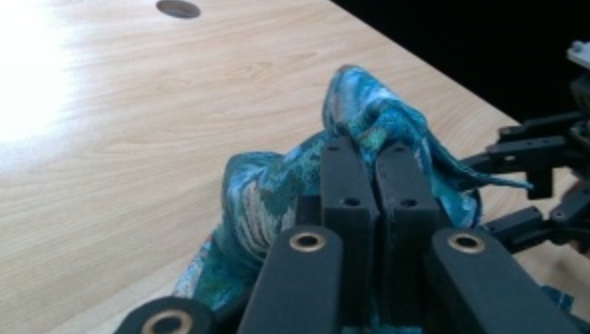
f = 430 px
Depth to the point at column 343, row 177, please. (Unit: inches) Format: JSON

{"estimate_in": 3.7}

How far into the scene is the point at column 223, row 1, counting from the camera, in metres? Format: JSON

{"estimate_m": 0.537}

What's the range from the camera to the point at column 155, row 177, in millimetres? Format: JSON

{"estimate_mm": 298}

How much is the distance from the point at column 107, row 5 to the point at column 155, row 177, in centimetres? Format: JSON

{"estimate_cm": 25.5}

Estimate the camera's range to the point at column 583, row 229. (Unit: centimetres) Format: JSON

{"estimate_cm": 22.1}

